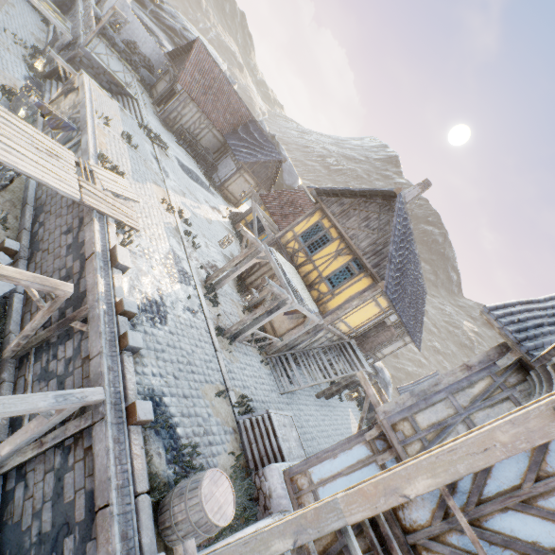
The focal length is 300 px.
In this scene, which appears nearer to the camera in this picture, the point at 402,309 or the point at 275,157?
the point at 402,309

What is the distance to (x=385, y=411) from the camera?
6668 millimetres

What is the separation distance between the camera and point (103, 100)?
15891 mm

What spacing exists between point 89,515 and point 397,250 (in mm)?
12928

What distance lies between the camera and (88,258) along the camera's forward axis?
8258 mm

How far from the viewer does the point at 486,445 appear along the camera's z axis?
282 centimetres

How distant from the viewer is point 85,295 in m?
7.93

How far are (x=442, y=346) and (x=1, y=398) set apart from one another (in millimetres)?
85160

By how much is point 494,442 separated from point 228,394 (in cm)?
768

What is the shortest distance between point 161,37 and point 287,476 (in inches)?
1630

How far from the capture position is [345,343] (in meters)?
15.9

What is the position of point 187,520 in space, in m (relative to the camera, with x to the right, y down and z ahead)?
(-1.54, 4.16, 5.06)

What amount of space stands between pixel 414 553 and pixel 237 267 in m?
10.7

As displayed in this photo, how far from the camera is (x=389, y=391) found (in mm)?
23434

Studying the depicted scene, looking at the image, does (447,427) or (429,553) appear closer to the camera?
(429,553)

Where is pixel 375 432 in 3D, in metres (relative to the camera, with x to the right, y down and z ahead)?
(2.22, 3.53, 6.87)

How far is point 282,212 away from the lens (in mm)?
21558

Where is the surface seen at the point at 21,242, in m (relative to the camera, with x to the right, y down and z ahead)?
(-8.64, -1.17, 9.98)

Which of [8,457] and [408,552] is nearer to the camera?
[408,552]

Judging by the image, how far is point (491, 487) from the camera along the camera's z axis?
3414 millimetres

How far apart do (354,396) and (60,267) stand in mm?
9871

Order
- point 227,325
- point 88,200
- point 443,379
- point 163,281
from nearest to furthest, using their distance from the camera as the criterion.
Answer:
point 443,379 < point 88,200 < point 163,281 < point 227,325

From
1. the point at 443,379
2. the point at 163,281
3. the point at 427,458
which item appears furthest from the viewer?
the point at 163,281
